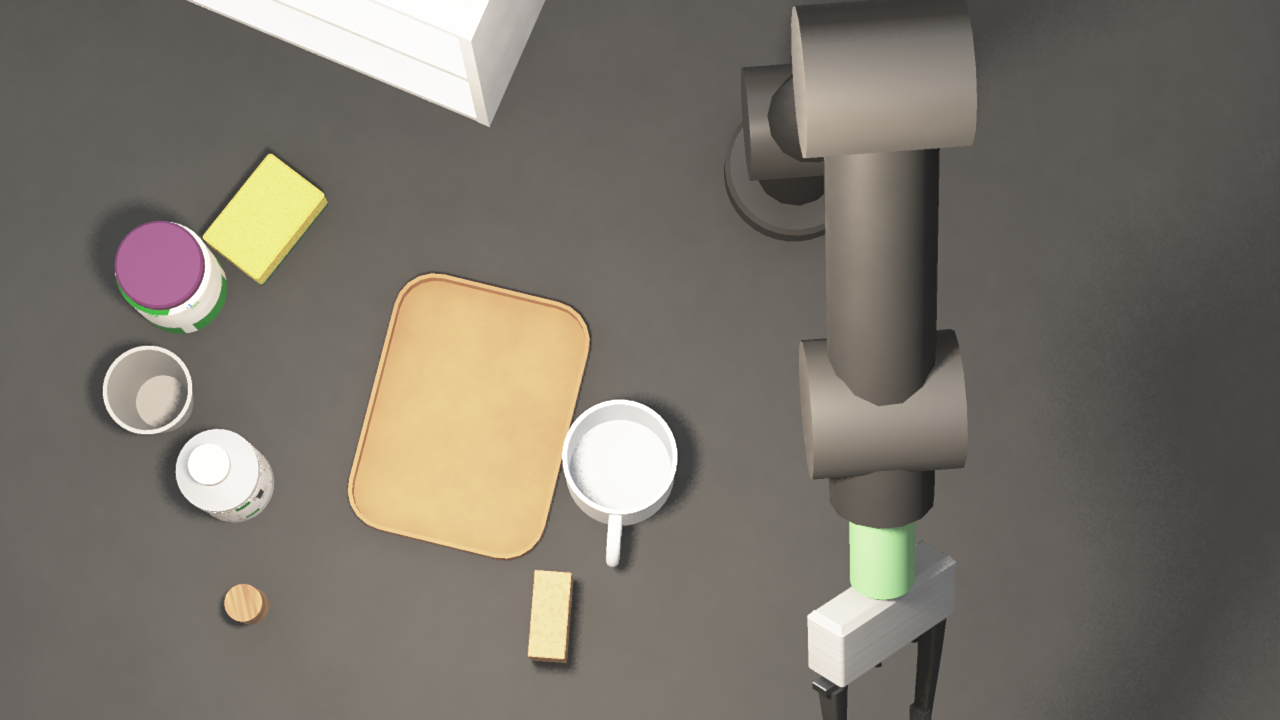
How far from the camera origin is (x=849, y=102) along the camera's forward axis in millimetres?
1535

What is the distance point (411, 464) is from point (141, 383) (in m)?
0.223

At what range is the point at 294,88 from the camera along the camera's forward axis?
230.6 cm

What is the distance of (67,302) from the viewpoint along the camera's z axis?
2.281 meters

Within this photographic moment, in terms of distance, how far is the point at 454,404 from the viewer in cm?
226.8

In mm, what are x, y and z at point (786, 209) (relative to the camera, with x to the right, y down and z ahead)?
(116, -119, 2258)

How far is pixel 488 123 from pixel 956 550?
50.4 centimetres

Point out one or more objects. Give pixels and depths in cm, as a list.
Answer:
- mug [619, 466]: 226.0 cm
- cylinder [246, 604]: 220.3 cm

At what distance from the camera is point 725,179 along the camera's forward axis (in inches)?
89.70

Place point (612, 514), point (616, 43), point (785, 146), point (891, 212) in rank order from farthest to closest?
point (616, 43), point (612, 514), point (785, 146), point (891, 212)

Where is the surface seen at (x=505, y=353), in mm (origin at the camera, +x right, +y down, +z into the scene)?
(-107, -5, 2273)

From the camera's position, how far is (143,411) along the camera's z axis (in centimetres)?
226.5

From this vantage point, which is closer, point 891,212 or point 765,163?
point 891,212

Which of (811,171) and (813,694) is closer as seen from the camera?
(811,171)

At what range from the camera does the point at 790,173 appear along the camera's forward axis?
6.859ft

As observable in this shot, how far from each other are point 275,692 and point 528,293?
0.372m

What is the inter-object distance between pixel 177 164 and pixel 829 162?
2.780 ft

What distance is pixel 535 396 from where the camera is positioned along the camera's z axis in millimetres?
2269
